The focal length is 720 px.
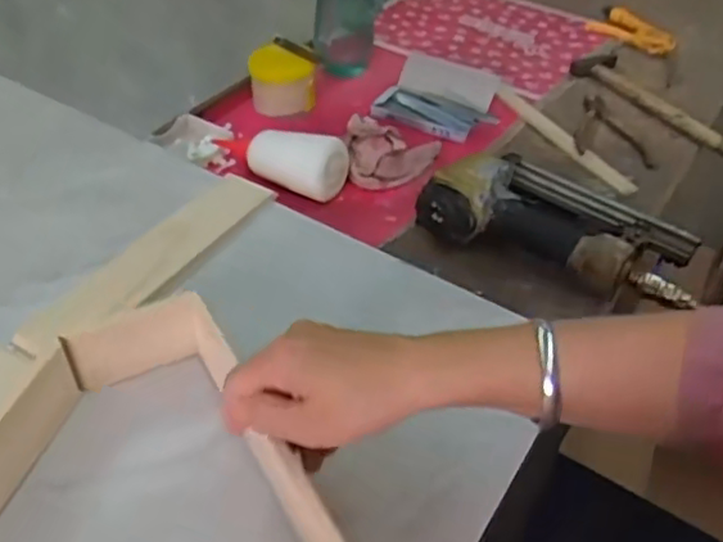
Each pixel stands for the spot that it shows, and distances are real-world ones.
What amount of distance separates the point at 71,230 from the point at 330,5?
46.0cm

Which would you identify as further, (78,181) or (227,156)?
(227,156)

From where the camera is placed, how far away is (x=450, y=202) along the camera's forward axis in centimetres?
66.3

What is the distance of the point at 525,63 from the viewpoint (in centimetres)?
100.0

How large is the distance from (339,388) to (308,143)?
15.44 inches

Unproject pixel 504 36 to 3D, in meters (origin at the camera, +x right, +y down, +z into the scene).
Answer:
(0.215, -0.353, 1.079)

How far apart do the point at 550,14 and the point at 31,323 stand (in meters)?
0.906

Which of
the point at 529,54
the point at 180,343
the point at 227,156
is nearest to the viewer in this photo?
the point at 180,343

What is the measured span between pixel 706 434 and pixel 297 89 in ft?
1.989

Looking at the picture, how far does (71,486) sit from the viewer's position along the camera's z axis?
1.547 ft

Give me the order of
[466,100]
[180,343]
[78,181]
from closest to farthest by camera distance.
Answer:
[180,343]
[78,181]
[466,100]

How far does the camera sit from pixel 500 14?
3.700 ft

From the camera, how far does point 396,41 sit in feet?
3.413

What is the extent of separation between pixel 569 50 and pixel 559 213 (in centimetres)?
42.9

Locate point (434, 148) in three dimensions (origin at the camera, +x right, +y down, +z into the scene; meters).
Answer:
(0.082, -0.138, 0.805)

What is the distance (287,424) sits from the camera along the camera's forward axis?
1.326ft

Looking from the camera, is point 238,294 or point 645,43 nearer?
point 238,294

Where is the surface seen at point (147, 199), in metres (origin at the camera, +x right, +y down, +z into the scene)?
(-0.205, -0.068, 0.684)

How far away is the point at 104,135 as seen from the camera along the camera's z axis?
760 millimetres

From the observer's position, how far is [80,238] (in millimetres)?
657

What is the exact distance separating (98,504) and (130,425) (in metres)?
0.062

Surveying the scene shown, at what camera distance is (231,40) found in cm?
101.7

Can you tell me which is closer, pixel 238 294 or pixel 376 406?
pixel 376 406
